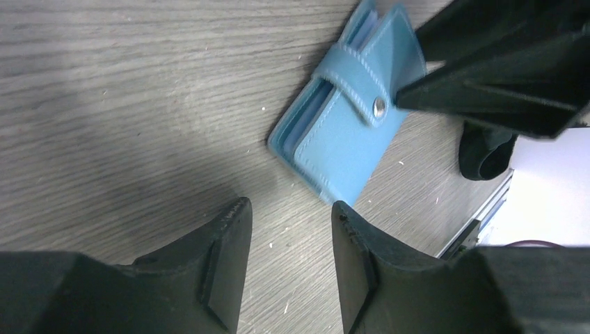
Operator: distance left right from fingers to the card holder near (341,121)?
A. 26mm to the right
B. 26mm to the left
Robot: A
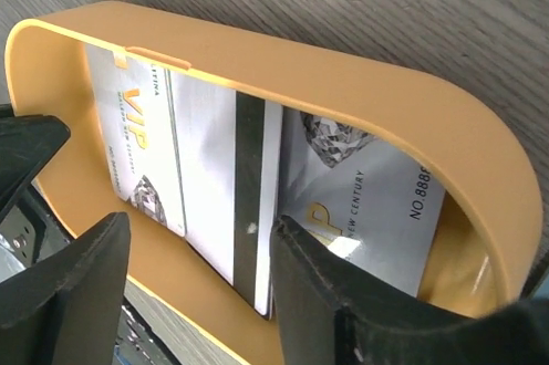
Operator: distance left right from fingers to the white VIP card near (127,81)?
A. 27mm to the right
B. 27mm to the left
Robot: B
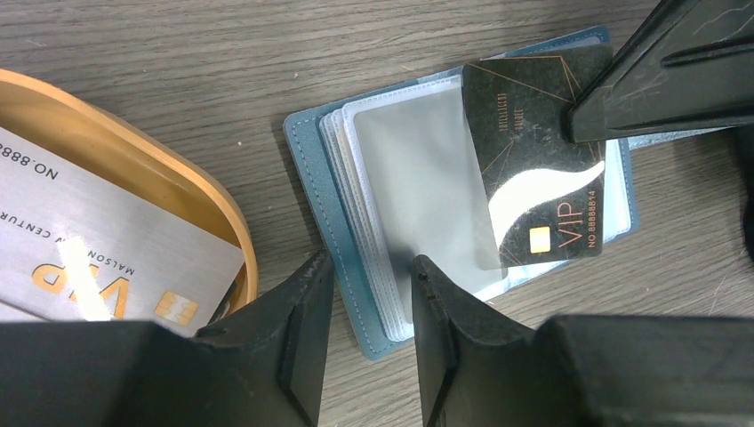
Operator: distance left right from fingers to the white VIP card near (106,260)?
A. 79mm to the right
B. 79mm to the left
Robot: B
